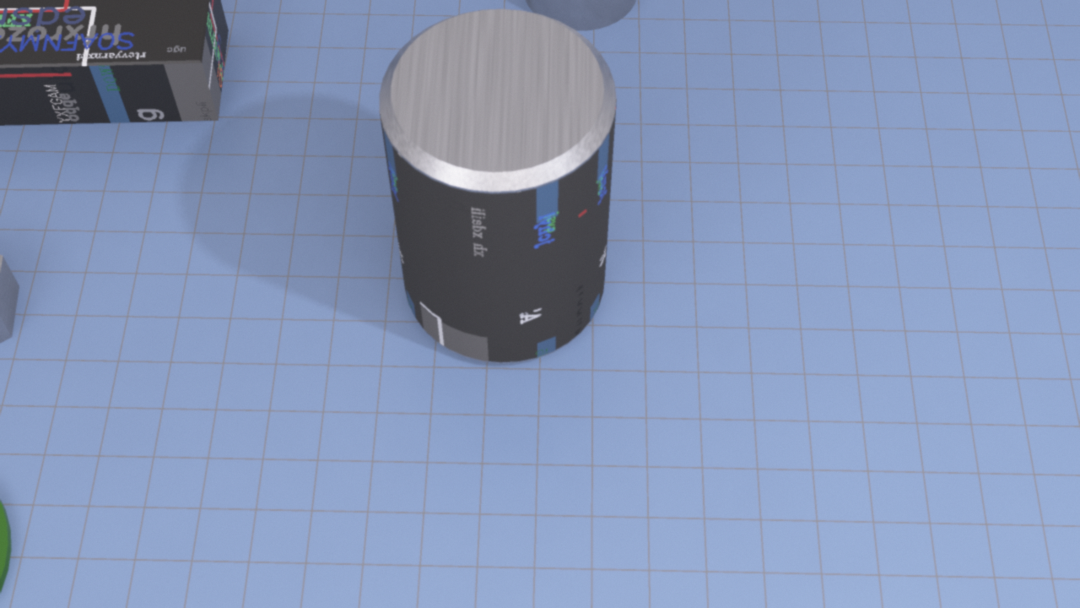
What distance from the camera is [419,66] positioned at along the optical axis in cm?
46.1

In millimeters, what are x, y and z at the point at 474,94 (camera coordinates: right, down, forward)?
(-20, -65, 454)

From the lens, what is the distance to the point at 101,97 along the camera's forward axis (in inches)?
22.67

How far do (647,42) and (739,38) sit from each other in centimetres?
3.8

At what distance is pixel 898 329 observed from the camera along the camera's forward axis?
0.538 meters

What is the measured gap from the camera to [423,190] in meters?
0.451

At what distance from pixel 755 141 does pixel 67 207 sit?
0.885 feet

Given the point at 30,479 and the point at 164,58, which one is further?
the point at 164,58

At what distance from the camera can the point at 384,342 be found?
535 mm

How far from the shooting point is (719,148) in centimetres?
58.3

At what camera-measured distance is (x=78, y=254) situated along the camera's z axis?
556 mm

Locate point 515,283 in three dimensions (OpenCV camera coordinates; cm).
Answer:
(-0.8, -0.7, 48.2)

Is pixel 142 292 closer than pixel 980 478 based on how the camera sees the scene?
No

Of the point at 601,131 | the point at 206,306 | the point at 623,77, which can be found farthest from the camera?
the point at 623,77

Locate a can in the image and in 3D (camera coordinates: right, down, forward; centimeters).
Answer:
[500, 181], at (-1.2, -3.7, 43.9)

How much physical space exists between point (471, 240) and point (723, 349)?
0.119 meters

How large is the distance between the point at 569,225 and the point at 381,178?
13.2cm

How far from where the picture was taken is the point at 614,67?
1.987ft
